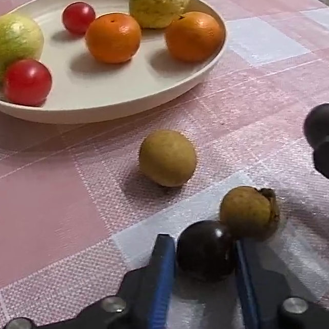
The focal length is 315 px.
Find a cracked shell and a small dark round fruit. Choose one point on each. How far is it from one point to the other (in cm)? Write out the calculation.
Cracked shell: at (249, 220), depth ≈ 12.6 cm
Small dark round fruit: at (205, 257), depth ≈ 11.5 cm
Offset across the image ≈ 2.2 cm
Depth offset = 12.6 - 11.5 = 1.1 cm
Distance = sqrt(offset across the image^2 + depth offset^2) = sqrt(2.2^2 + 1.1^2) = 2.5 cm
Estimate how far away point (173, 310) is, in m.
0.117
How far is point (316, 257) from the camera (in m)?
0.139
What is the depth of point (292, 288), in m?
0.128
